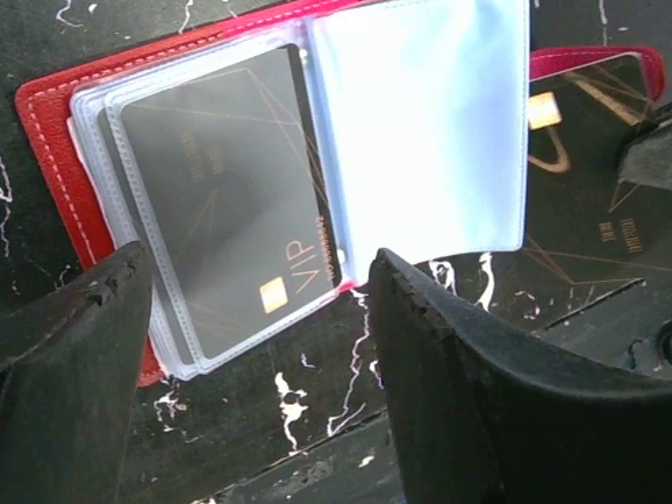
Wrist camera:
How big is the sideways gap from the hand to the pale blue sleeve at (422, 124), and which way?
=> 53 mm right
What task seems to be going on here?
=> A gripper seems to be handling cards and a card holder, perhaps to put a card into a sleeve or take one out.
Teleop check — nudging the hand 28 mm forward, would it still be short of the pale blue sleeve at (422, 124)?
=> yep
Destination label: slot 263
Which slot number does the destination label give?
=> The destination label gives slot 263.
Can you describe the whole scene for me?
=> An open red card holder with clear plastic sleeves lies on a black surface with white, crack-like marks. A dark card marked VIP sits in a sleeve on the left, and another dark card is at the right beside a dark grey object. Two black gripper fingers reach in from the bottom of the photo.
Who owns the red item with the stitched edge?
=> Can't tell from the photo.
